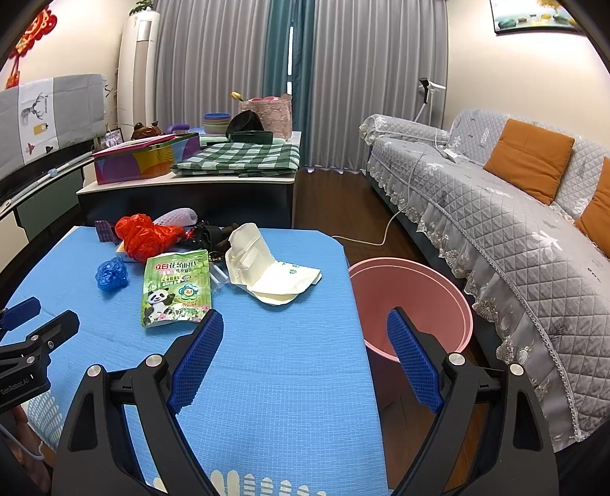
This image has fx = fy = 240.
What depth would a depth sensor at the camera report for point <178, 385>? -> 61 mm
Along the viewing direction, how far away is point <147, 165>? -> 413 mm
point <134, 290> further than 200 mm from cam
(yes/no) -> yes
